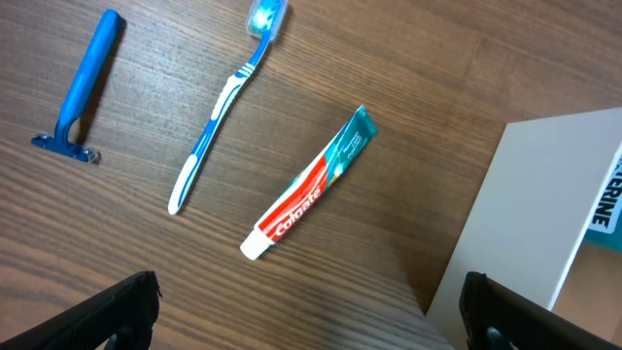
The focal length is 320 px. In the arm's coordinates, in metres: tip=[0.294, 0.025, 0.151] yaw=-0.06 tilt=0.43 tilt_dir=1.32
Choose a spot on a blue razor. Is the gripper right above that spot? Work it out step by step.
Blue razor: at (56, 144)
Going straight down, the gripper lands at: (293, 213)
Offset right in the image ≈ -0.169 m
Offset up in the image ≈ 0.049 m
Image right, in the arm's axes = (cos(yaw), sin(yaw)) = (cos(-0.06), sin(-0.06)) = (0.998, -0.060)
Image up, in the arm's axes = (-sin(yaw), cos(yaw)) = (0.060, 0.998)
Move = offset right · image right + offset up · image up = -0.169 · (0.998, -0.060) + 0.049 · (0.060, 0.998) = (-0.166, 0.059) m
Goal = tip + move = (0.294, 0.025) + (-0.166, 0.059) = (0.128, 0.084) m
Length of the move = √((-0.166)² + 0.059²) = 0.176 m
Lined up (within 0.02 m)? 0.176 ≥ 0.02, so no
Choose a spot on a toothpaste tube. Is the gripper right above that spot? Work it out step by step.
Toothpaste tube: at (327, 168)
Going straight down, the gripper lands at: (293, 213)
Offset right in the image ≈ 0.024 m
Offset up in the image ≈ 0.034 m
Image right, in the arm's axes = (cos(yaw), sin(yaw)) = (cos(-0.06), sin(-0.06)) = (0.998, -0.060)
Image up, in the arm's axes = (-sin(yaw), cos(yaw)) = (0.060, 0.998)
Move = offset right · image right + offset up · image up = 0.024 · (0.998, -0.060) + 0.034 · (0.060, 0.998) = (0.026, 0.032) m
Goal = tip + move = (0.294, 0.025) + (0.026, 0.032) = (0.320, 0.057) m
Length of the move = √(0.026² + 0.032²) = 0.041 m
Lined up (within 0.02 m)? 0.041 ≥ 0.02, so no
